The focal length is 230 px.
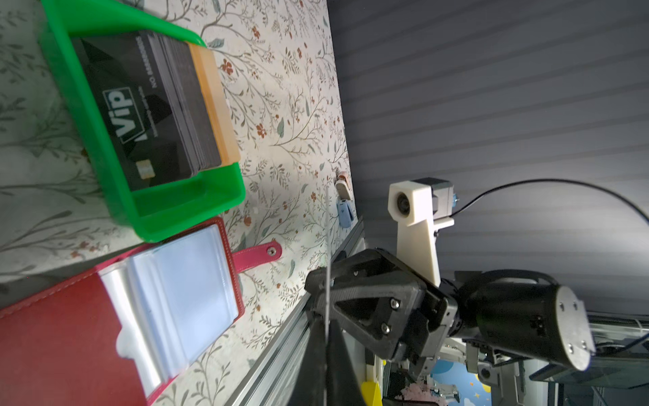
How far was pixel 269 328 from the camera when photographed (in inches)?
11.51

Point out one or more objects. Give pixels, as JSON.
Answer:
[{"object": "red card holder", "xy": [52, 334]}]

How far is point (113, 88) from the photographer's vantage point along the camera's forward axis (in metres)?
0.14

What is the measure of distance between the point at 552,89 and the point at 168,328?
76.5 centimetres

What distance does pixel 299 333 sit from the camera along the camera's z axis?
357mm

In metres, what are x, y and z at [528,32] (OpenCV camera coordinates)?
(0.438, -0.344, 0.488)

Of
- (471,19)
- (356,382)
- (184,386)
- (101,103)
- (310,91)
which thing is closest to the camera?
(356,382)

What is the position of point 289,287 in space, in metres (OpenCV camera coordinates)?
(-0.053, 0.117, 0.340)

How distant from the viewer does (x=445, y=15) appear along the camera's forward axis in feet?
1.75

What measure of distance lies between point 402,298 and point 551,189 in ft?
1.97

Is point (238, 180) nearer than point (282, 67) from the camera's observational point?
Yes

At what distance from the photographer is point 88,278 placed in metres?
0.14

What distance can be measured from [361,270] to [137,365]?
18.0cm

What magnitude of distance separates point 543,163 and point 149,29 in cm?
73.1

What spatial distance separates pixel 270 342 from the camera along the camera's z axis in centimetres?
29.3

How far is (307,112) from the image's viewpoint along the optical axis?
0.43m

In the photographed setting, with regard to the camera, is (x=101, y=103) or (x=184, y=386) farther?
(x=184, y=386)

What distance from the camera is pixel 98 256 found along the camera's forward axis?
14.7cm
